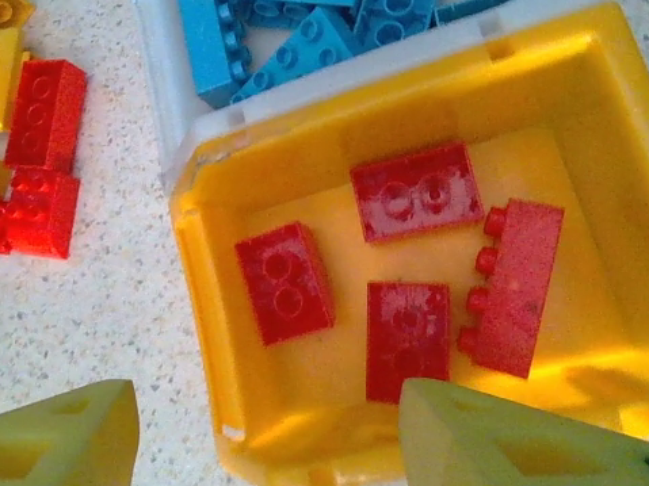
1. Is the yellow container seen at <197, 271> right of the gripper or left of it? Tell me briefly.
That's left.
2. Straight-line distance, gripper fingertips to the white container seen at <156, 41> in cm? Round it. Tell me briefly.
Distance is 20 centimetres.
3. Would moving the gripper 30 centimetres in its pointing direction leave it still before the yellow container seen at <197, 271>?
no
